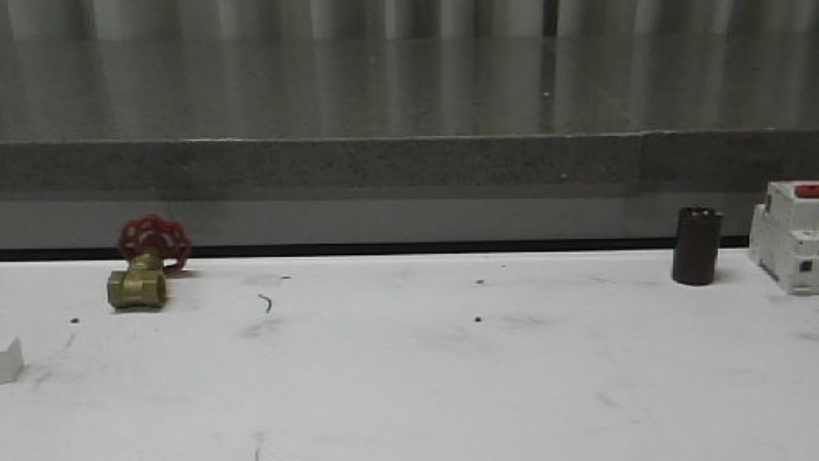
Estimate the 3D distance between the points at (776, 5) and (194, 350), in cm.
112.1
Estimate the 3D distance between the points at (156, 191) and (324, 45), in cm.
65.6
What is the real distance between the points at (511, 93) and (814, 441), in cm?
93.1
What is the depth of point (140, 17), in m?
1.209
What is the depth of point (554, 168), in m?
0.623
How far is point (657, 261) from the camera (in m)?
0.636
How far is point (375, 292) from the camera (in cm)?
59.7
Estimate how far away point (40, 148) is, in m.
0.624
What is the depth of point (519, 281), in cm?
61.2
